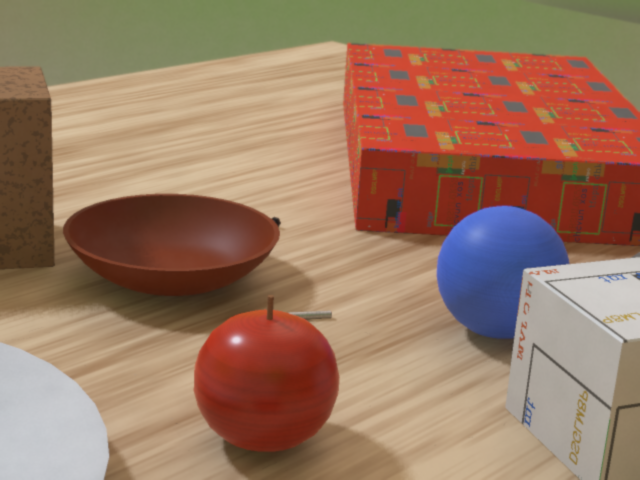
### Need depth of the bowl located at 171,242 from the camera.
27.2 inches

### What's the camera depth reading for the box located at 489,142?
29.7 inches

### Compute the depth of the ball located at 494,266 in camera coordinates.
22.7 inches

### How much farther from the camera is pixel 501,31 than pixel 577,94?
164.7 inches

### Checking: how far is pixel 220,217 from my camera right now?
27.4 inches

### How far do you reckon the bowl located at 171,242 is from pixel 612,403?
12.1 inches

### Give the depth of pixel 602,248 relative to the camera.
29.2 inches

### Find the distance between pixel 171,18 and the camera.
192.7 inches

